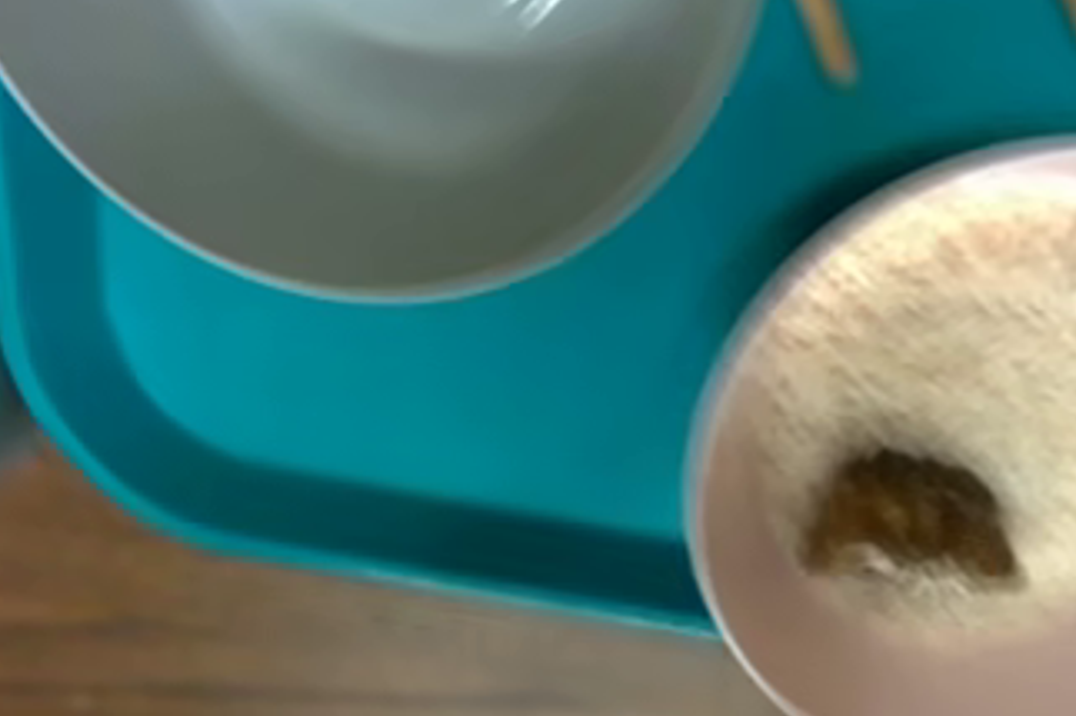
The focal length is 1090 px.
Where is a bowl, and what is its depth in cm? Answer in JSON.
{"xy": [378, 81], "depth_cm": 19.1}
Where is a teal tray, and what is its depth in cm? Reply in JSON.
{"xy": [438, 447], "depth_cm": 23.1}
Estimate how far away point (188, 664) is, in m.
0.266
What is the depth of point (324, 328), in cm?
22.0
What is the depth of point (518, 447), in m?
0.230
